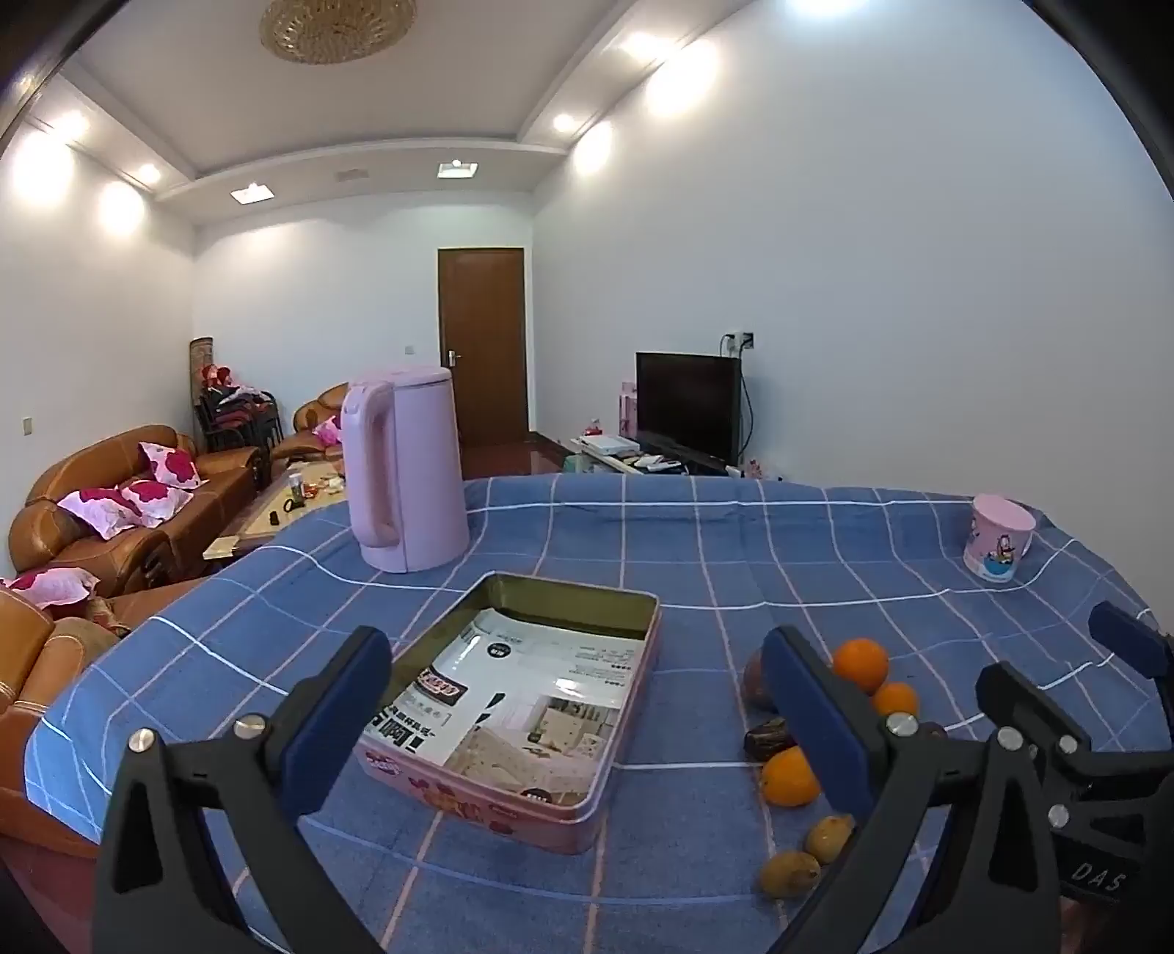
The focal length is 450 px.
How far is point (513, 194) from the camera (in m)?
3.835
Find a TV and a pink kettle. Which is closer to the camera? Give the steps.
TV: at (687, 395), depth ≈ 193.9 cm
Pink kettle: at (405, 492), depth ≈ 44.8 cm
Compare the depths: 44.8 < 193.9
Closer to the camera: pink kettle
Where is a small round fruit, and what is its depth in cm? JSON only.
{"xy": [789, 783], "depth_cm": 18.3}
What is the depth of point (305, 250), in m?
3.227
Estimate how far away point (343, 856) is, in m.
0.156
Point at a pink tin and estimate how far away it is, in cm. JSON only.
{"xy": [556, 740], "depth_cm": 25.4}
